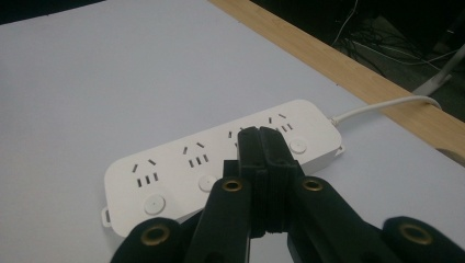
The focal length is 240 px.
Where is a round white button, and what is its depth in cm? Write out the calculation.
Position in the image: (154, 205)
Edge pixels: (145, 205), (165, 205)
Apparent size = 165 − 145 = 20 px
Physical size ≈ 1.4 cm
Depth = focal length × physical size ÷ apparent size = 240 × 1.4 ÷ 20 = 16.8 cm
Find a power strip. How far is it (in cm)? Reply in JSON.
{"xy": [160, 180], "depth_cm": 18.3}
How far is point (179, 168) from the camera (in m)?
0.189
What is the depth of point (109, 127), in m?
0.252
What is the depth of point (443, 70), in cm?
126.3
